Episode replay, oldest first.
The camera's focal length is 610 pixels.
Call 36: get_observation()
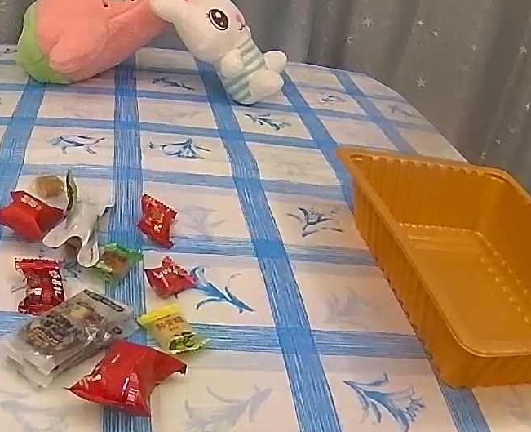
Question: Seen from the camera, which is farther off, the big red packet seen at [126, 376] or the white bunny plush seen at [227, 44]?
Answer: the white bunny plush

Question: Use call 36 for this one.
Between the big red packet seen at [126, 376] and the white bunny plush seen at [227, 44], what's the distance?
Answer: 20 in

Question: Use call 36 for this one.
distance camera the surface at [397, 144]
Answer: 31 in

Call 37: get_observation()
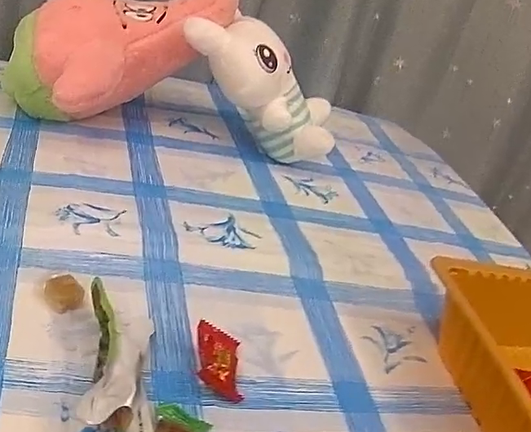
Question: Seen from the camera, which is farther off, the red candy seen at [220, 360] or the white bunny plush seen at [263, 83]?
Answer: the white bunny plush

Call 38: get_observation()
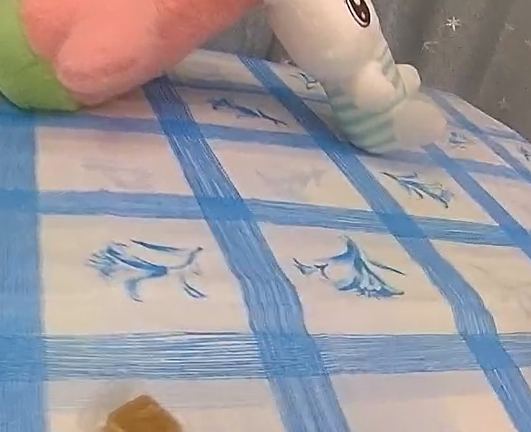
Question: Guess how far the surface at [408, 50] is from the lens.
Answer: 30 in

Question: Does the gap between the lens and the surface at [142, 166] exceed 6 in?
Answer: yes

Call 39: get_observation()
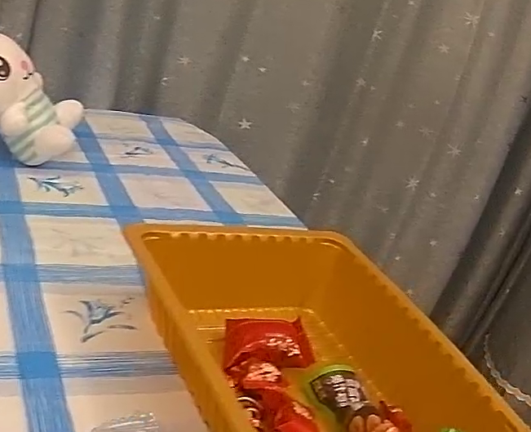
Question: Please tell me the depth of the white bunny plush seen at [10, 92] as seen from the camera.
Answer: 23 in

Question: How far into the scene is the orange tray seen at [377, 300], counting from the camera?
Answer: 19 in

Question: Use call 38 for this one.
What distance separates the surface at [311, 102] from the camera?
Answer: 22 in

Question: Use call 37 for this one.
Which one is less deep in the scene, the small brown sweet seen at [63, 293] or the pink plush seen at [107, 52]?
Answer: the small brown sweet

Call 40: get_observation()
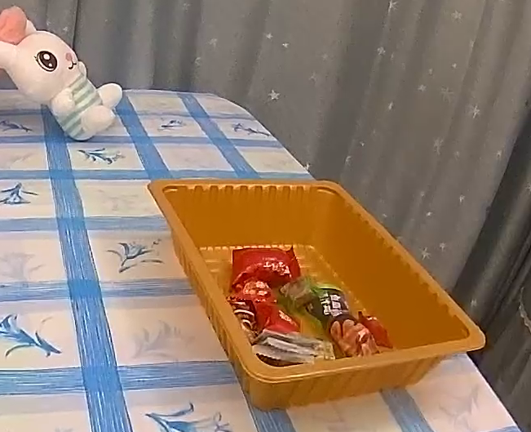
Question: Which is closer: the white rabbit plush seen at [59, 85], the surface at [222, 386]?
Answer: the surface at [222, 386]

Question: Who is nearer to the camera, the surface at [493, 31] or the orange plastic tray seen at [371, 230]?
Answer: the orange plastic tray seen at [371, 230]

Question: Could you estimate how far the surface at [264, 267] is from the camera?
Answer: 21 in

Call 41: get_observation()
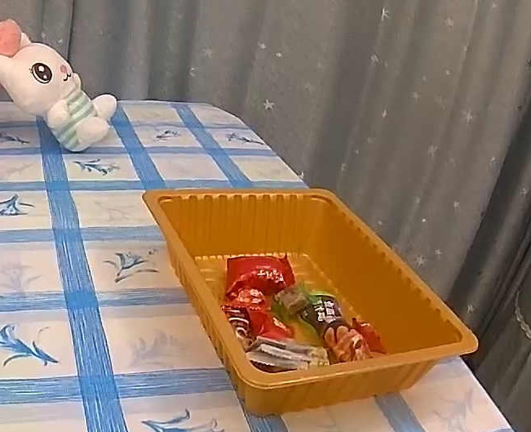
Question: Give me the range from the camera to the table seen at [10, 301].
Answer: 19 in

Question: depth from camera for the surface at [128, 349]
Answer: 18 in

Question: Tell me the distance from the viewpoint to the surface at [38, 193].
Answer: 26 in

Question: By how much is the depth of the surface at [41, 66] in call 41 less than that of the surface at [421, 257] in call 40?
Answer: 29 in

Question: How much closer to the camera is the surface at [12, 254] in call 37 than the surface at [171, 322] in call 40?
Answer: 4 in

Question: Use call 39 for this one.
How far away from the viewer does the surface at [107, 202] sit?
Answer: 24 in

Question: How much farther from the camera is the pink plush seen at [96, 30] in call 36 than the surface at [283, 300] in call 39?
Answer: 7 in

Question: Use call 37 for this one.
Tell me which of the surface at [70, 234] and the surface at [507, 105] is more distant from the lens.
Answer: the surface at [507, 105]

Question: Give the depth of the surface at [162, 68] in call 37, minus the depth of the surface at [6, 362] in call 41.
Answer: 7 in

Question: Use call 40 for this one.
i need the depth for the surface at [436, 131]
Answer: 52 in

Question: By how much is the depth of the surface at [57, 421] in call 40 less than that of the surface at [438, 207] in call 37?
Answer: 13 in

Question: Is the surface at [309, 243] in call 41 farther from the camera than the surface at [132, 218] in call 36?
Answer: yes

